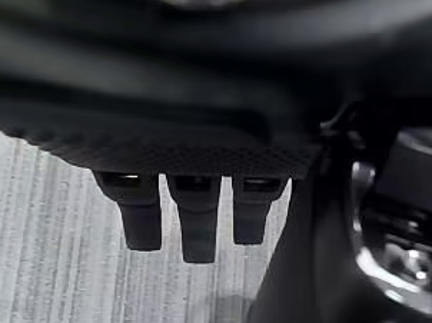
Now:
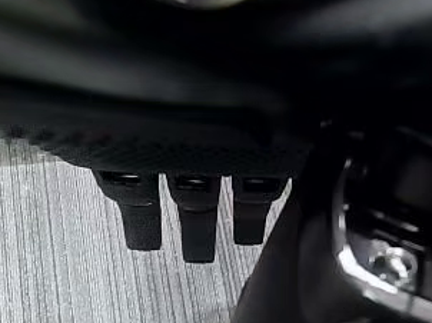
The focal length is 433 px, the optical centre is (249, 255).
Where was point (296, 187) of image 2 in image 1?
on the gripper
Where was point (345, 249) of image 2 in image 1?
moved
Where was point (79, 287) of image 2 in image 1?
out of view
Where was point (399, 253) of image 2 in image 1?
moved
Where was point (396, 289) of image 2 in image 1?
moved
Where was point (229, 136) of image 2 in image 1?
on the gripper
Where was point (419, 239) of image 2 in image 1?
on the gripper
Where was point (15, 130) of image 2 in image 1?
on the gripper
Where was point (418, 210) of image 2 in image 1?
on the gripper
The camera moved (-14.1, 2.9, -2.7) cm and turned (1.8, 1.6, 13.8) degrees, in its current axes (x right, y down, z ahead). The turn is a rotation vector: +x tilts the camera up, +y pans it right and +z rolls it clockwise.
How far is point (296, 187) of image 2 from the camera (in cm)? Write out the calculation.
Same point in image 1: it moves with the camera, so can't triangulate
Estimated depth ≈ 7.0 cm
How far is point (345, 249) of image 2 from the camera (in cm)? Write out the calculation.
Same point in image 1: it moved, so can't triangulate
Estimated depth ≈ 6.0 cm
